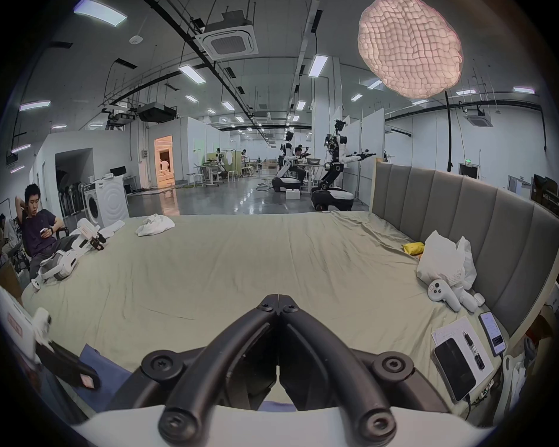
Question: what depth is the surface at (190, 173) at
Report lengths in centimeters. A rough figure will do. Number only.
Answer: 584

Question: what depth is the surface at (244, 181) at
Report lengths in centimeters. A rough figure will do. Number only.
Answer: 587

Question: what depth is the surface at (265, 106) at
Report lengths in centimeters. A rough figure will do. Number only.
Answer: 638

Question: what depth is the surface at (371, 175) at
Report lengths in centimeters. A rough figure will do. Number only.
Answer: 263

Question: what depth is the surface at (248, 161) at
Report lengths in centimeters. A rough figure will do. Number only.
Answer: 650

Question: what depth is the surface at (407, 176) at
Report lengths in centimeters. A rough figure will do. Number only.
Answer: 66

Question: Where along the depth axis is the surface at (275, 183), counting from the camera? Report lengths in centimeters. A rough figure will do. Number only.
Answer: 408

